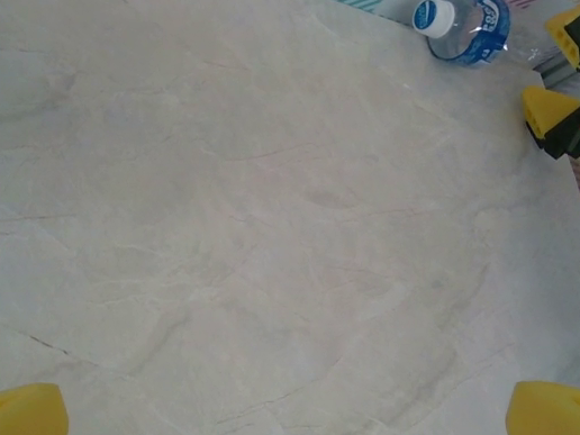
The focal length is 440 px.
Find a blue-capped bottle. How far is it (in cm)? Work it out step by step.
Location: (464, 25)
Edges: (412, 18), (508, 34)
Apparent span = sqrt((508 - 412)^2 + (34 - 18)^2) = 97 px
True span ≈ 9.3 cm
Distance from the camera = focal length * true span / apparent span = 440 * 9.3 / 97 = 42.2 cm
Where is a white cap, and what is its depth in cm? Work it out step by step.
Location: (435, 14)
Edges: (416, 7), (451, 25)
Apparent span = sqrt((451 - 416)^2 + (25 - 7)^2) = 39 px
True span ≈ 3.5 cm
Distance from the camera = focal length * true span / apparent span = 440 * 3.5 / 39 = 39.5 cm
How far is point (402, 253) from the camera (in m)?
0.34
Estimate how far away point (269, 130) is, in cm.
29.9
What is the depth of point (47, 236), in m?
0.21
